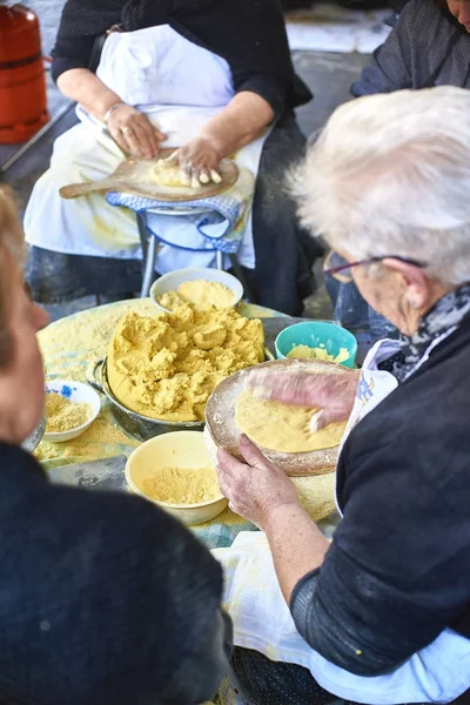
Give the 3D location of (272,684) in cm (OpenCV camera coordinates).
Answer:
(7, 65, 146)

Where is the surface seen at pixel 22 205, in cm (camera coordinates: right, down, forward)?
(-127, -88, 446)

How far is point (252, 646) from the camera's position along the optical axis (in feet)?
4.69

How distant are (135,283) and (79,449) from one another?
4.96 feet

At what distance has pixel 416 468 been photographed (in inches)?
44.1

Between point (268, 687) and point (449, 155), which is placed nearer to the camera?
point (449, 155)

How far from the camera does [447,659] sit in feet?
4.11

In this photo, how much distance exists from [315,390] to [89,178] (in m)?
1.72

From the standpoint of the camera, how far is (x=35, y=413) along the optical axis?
3.46 feet

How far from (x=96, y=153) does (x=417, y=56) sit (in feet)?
4.28

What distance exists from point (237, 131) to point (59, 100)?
3380 mm

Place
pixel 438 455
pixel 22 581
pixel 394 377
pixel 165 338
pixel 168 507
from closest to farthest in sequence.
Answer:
pixel 22 581, pixel 438 455, pixel 394 377, pixel 168 507, pixel 165 338

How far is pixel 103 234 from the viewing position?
3.05 m

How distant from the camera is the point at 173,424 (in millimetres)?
1807

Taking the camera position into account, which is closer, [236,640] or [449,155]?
[449,155]

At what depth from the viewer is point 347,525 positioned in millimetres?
1193

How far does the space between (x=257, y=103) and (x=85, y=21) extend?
0.82 meters

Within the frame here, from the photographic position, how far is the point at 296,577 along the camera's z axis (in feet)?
4.34

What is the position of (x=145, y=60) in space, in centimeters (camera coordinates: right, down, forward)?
(-37, -120, 305)

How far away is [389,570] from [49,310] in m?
2.78

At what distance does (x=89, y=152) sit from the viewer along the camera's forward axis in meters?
3.04

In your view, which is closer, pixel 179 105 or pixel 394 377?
pixel 394 377

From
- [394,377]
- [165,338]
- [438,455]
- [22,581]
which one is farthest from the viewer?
[165,338]
